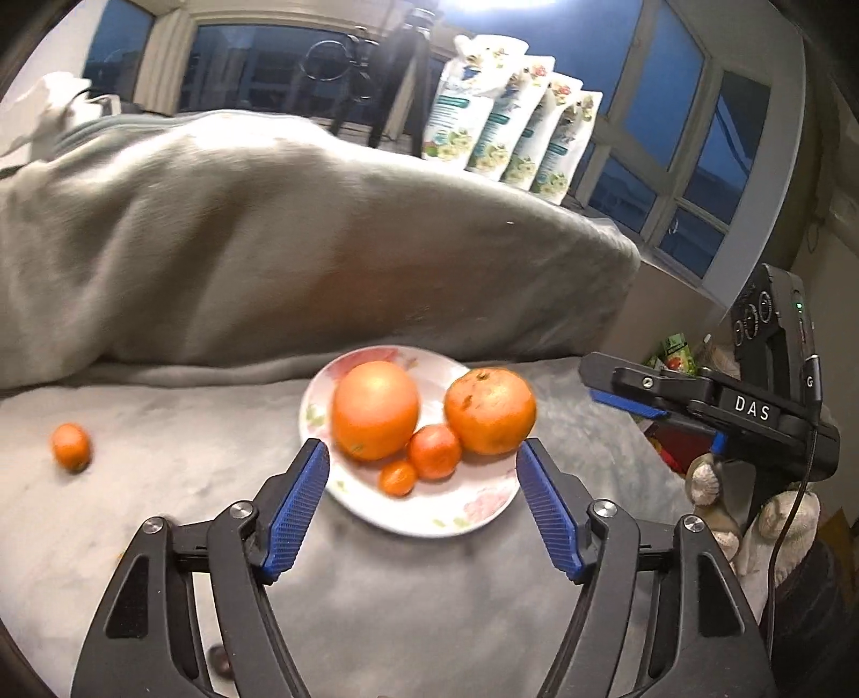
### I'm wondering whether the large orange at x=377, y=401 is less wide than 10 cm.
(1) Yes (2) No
1

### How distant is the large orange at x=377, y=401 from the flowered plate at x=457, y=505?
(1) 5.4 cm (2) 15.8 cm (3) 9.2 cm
3

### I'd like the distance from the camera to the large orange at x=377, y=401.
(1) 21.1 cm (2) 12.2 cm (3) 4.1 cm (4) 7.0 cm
1

